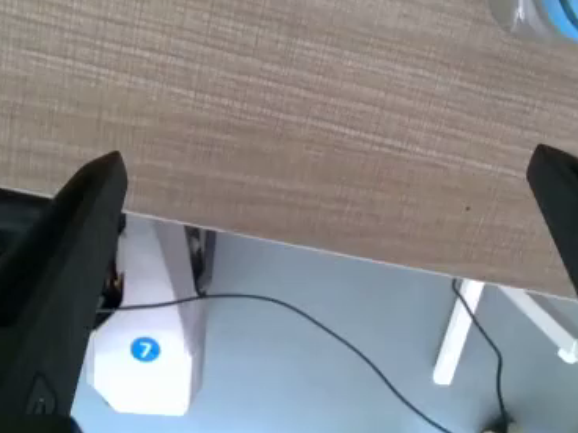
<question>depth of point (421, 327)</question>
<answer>About 124.3 cm.</answer>
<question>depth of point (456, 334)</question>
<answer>About 123.0 cm.</answer>
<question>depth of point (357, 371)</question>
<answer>About 125.9 cm.</answer>
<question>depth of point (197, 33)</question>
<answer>About 23.6 cm.</answer>
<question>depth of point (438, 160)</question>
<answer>About 26.9 cm.</answer>
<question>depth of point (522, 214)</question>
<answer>About 28.5 cm.</answer>
